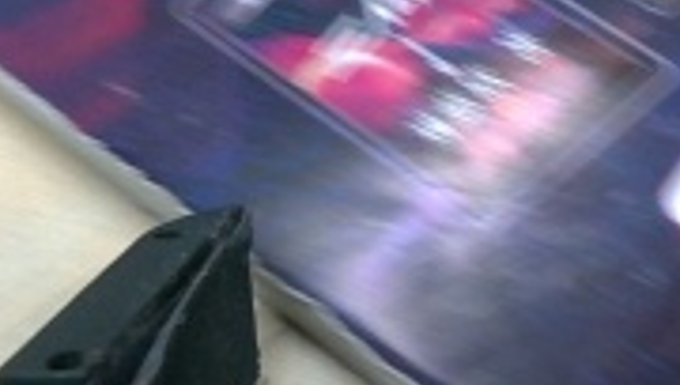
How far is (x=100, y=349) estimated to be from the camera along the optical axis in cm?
6.7

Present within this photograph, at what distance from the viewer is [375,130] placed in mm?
117

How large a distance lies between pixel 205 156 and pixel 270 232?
0.01 metres

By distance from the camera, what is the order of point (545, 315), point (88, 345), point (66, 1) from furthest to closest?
point (66, 1) > point (545, 315) > point (88, 345)

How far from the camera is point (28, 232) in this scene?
121 millimetres

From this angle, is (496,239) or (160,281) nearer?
(160,281)

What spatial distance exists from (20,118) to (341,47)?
48 mm

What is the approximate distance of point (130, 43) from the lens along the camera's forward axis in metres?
0.12

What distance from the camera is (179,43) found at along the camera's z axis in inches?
4.91

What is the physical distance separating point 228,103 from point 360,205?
24 millimetres

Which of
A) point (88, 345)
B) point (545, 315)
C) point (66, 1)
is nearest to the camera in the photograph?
point (88, 345)

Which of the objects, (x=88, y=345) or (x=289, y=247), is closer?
(x=88, y=345)

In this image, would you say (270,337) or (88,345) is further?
(270,337)

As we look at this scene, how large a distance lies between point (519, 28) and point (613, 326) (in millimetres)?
49

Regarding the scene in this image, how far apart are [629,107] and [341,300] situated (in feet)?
0.17

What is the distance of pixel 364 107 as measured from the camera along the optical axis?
11.9cm

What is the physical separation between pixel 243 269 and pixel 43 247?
42mm

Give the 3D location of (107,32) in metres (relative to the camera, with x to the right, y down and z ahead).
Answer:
(-0.033, -0.023, 0.126)

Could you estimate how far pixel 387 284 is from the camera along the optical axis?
0.11 metres

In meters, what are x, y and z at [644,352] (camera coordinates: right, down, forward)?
(0.039, 0.021, 0.100)

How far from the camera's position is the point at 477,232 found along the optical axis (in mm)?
109

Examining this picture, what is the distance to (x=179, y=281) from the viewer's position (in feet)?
0.26

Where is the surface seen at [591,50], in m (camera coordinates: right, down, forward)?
(0.039, -0.022, 0.122)
